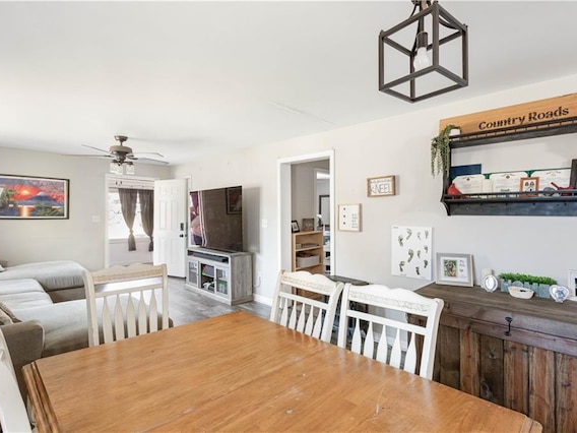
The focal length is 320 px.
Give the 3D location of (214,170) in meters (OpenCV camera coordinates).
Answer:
(-1.28, -0.81, 5.65)

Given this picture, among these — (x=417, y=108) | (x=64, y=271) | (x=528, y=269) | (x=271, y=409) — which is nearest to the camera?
(x=271, y=409)

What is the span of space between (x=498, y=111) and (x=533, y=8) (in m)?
1.13

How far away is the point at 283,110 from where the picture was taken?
3086 mm

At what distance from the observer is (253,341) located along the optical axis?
5.02 feet

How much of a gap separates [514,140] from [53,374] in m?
3.15

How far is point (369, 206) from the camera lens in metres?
3.40

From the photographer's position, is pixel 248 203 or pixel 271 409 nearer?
pixel 271 409

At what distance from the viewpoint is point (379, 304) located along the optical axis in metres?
1.47

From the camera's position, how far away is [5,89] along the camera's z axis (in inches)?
104

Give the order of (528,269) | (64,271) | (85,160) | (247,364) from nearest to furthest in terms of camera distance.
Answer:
(247,364) < (528,269) < (64,271) < (85,160)

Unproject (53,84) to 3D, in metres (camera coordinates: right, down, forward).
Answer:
(-1.80, -1.01, 2.53)

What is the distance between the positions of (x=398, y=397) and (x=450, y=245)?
2091 mm

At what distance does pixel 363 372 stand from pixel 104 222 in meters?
5.91

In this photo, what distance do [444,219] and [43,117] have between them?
13.4 feet

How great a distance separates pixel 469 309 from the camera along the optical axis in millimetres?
2062

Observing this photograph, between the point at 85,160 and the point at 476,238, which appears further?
the point at 85,160

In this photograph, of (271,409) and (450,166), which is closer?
(271,409)

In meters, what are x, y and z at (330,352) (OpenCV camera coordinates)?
(0.18, 0.59, 1.38)

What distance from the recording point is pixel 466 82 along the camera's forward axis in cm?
106

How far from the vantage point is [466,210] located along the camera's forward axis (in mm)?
2676

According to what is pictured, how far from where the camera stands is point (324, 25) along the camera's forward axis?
5.58 feet

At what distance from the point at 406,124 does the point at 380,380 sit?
2.59 m
